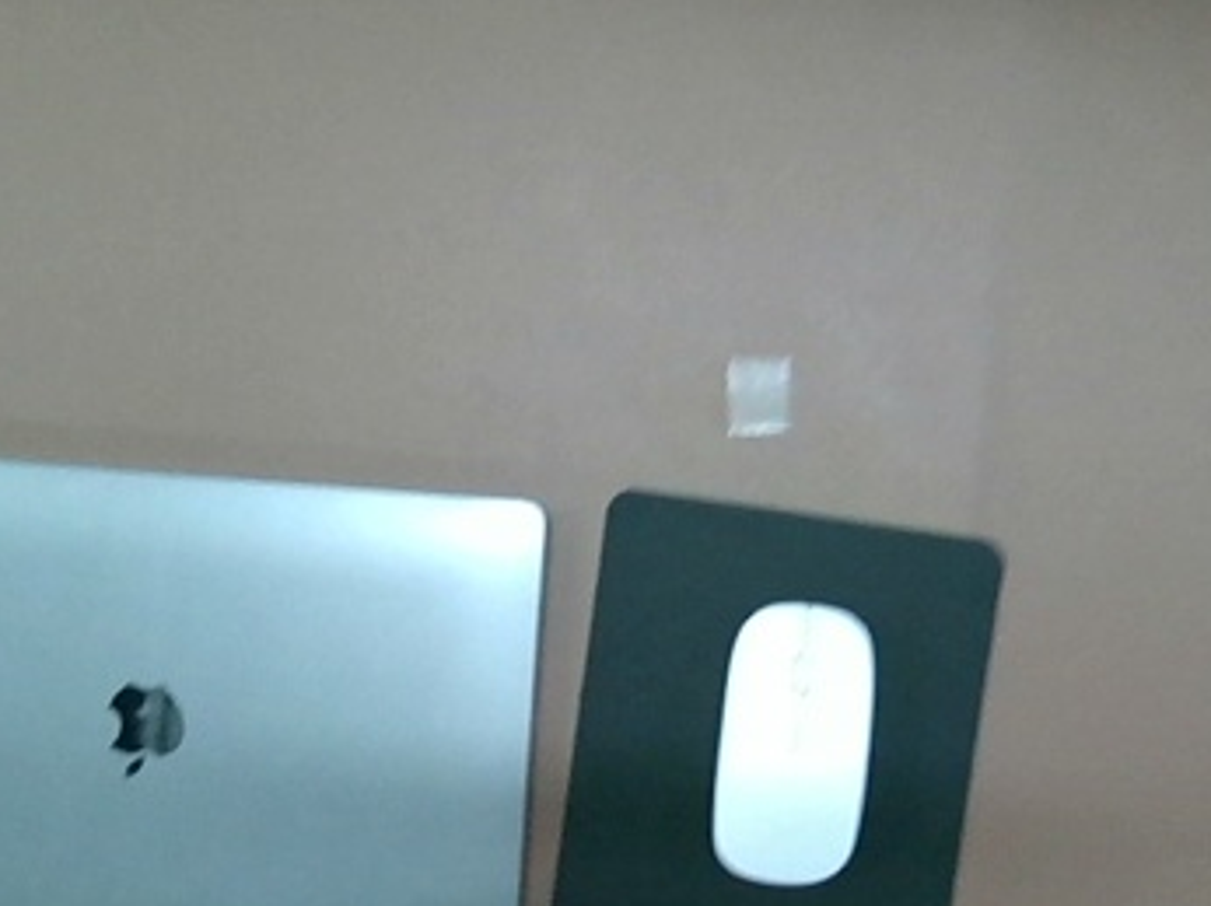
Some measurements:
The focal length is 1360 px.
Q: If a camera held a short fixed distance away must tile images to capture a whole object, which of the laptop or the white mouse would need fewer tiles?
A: The white mouse.
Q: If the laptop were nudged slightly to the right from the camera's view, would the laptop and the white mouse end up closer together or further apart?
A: Closer together.
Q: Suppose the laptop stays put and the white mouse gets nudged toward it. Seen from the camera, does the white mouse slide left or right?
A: Left.
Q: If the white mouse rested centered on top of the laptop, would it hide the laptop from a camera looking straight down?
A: No.
